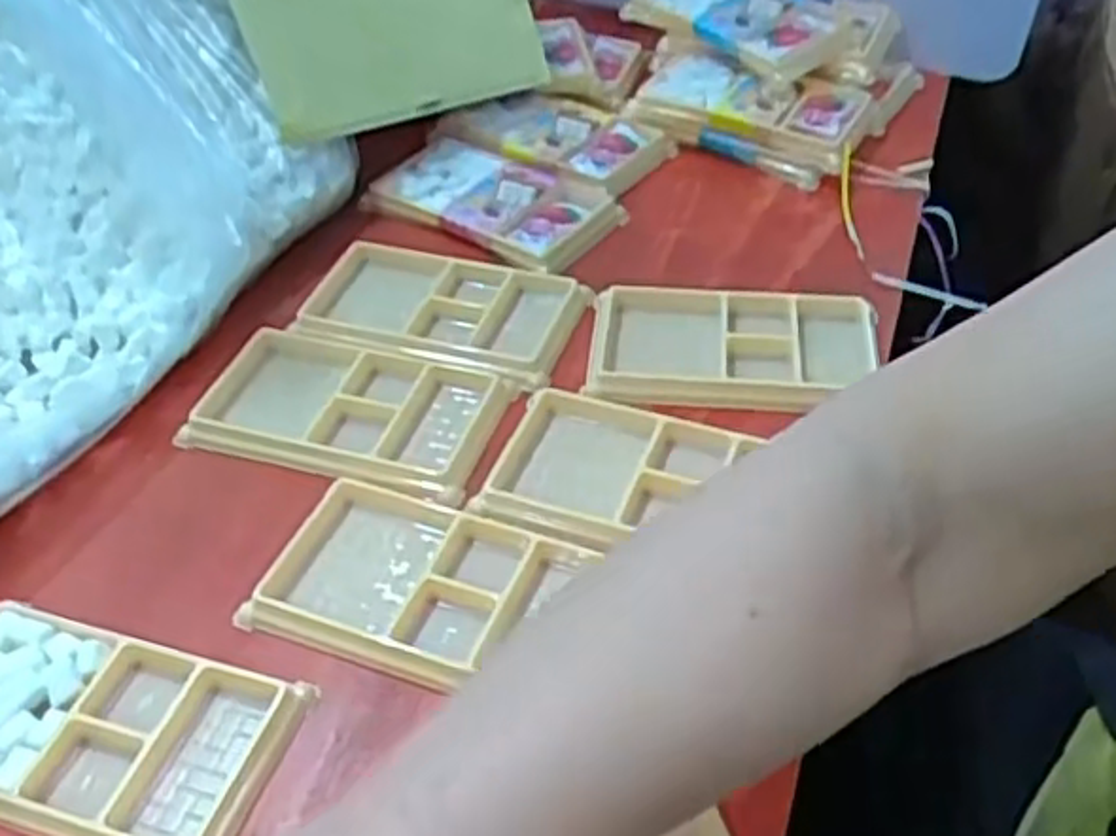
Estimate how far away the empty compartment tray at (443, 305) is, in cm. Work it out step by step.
Edges: (325, 275), (570, 336)
Actual span ≈ 12.7 cm
Span in pixels = √((570 − 325)² + (336 − 275)²) = 252 px
Focal length ≈ 1090 px
Depth = focal length × actual span / span in pixels = 1090 × 12.7 / 252 = 54.9 cm
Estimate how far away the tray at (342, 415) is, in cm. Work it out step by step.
Edges: (212, 384), (487, 442)
Actual span ≈ 12.9 cm
Span in pixels = √((487 − 212)² + (442 − 384)²) = 281 px
Depth = focal length × actual span / span in pixels = 1090 × 12.9 / 281 = 50.0 cm
